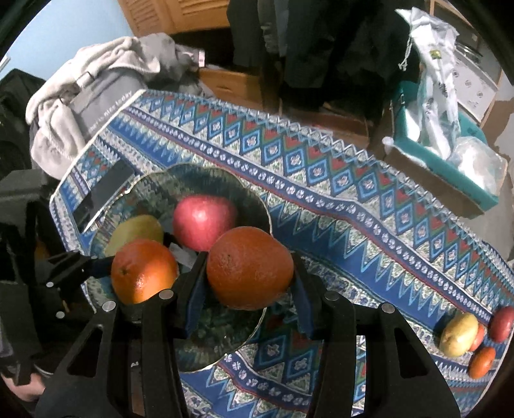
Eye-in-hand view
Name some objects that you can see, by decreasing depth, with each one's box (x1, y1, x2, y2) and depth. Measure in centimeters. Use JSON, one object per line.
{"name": "black smartphone", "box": [73, 160, 135, 233], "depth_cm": 30.5}
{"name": "yellow potato", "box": [104, 215, 164, 257], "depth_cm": 21.5}
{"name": "red apple", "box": [173, 195, 237, 251], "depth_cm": 18.7}

